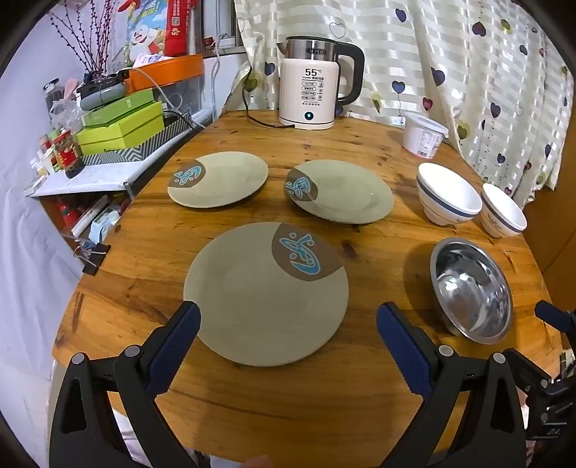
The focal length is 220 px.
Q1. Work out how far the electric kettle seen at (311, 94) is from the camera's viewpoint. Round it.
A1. 16 inches.

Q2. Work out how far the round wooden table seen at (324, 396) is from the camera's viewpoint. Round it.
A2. 5 inches.

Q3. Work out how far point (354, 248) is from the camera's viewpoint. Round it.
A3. 9 inches.

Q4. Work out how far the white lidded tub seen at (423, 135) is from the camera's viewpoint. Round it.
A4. 15 inches.

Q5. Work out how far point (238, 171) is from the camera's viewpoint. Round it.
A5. 13 inches.

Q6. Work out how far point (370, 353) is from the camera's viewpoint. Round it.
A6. 6 inches.

